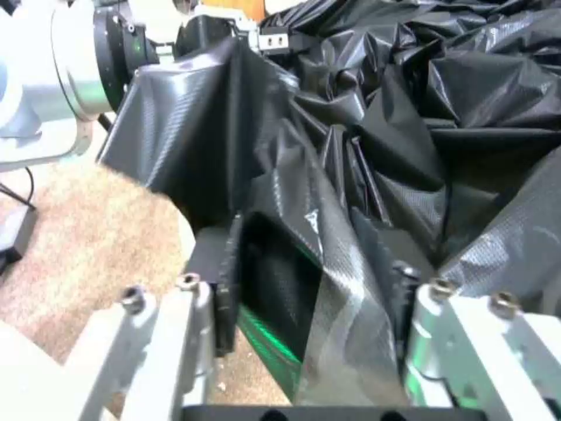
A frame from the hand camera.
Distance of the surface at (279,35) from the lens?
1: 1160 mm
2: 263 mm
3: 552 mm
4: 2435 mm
2: 263 mm

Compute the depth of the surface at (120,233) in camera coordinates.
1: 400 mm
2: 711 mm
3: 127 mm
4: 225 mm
2: 711 mm

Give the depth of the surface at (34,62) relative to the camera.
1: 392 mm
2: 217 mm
2: 217 mm

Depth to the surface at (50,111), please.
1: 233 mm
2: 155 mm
1: 233 mm

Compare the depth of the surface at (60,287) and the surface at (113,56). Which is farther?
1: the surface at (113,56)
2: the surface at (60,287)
2: the surface at (60,287)

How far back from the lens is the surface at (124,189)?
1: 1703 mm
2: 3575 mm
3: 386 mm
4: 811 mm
4: 811 mm

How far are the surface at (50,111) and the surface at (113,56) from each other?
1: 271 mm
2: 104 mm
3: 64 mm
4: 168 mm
3: 64 mm

